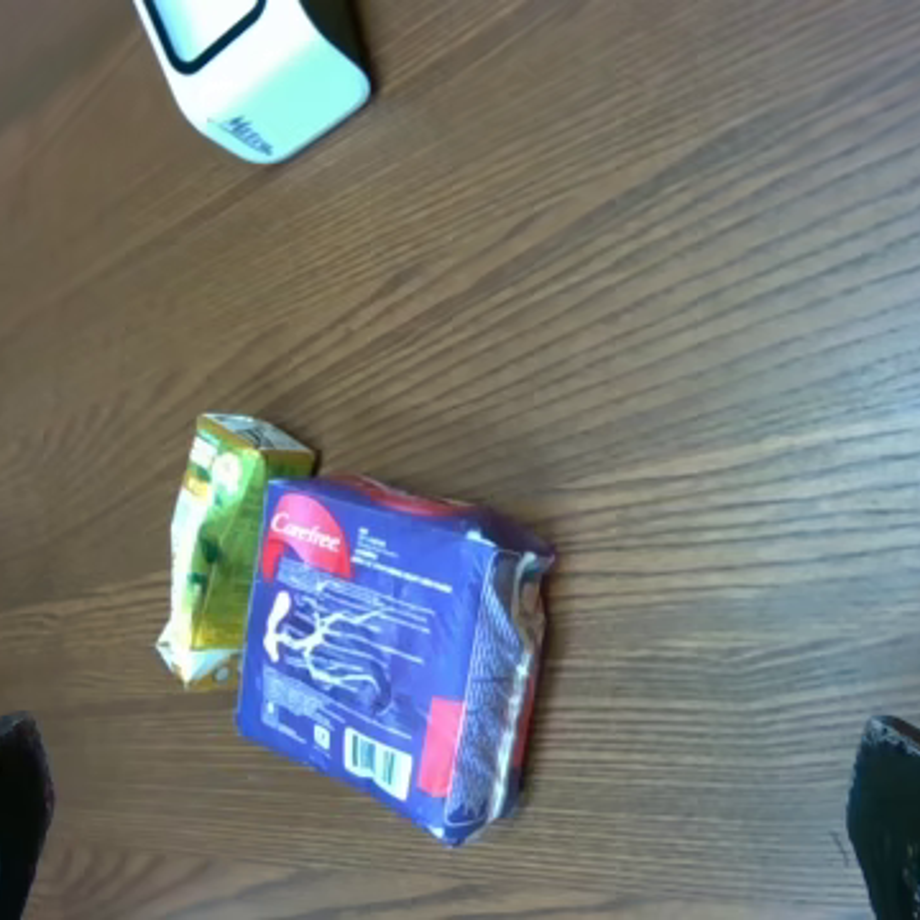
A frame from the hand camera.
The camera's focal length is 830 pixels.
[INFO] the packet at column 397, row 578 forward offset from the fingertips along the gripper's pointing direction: 7.8 in
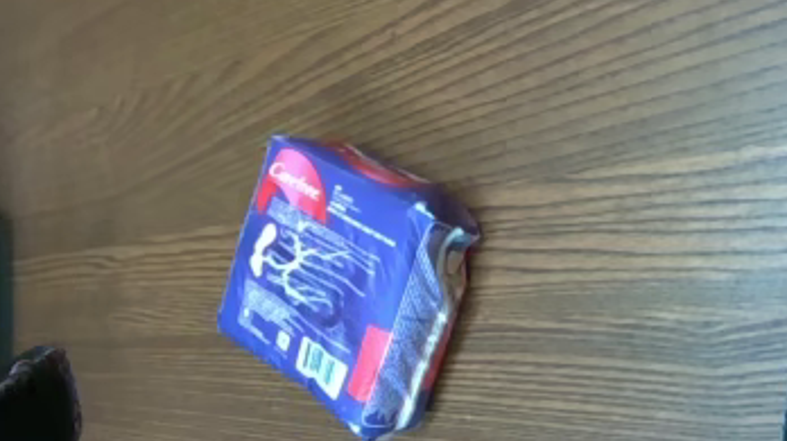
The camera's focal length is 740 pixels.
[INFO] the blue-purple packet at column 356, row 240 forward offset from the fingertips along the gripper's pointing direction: 9.2 in
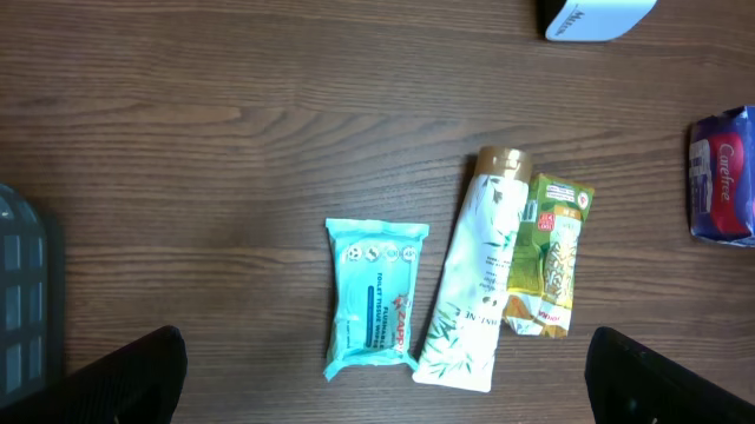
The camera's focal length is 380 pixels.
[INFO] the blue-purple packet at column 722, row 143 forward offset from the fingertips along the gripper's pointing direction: 11.0 in
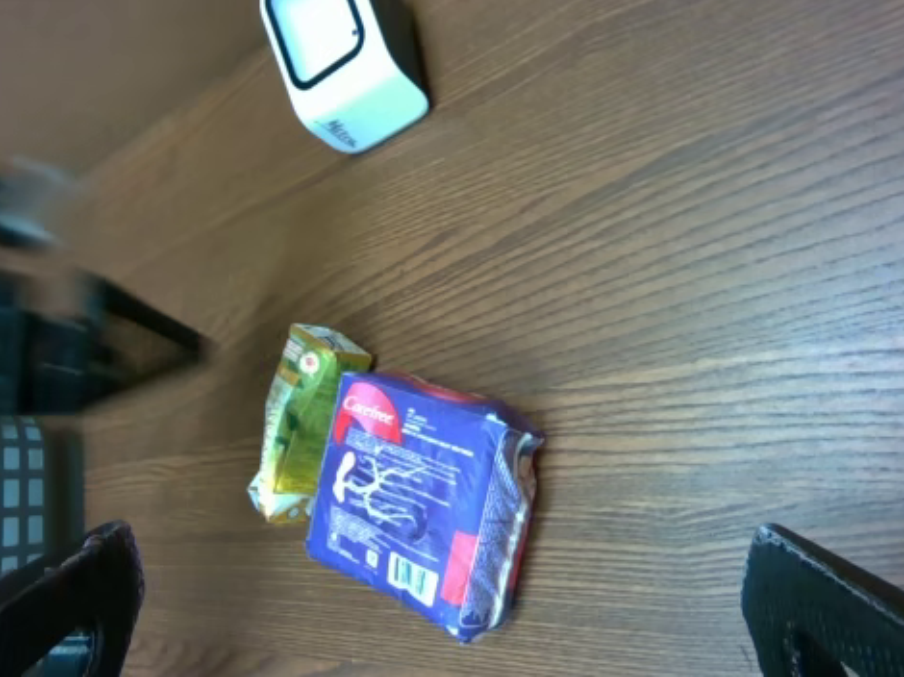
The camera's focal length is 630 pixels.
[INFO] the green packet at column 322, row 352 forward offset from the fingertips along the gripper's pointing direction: 12.2 in
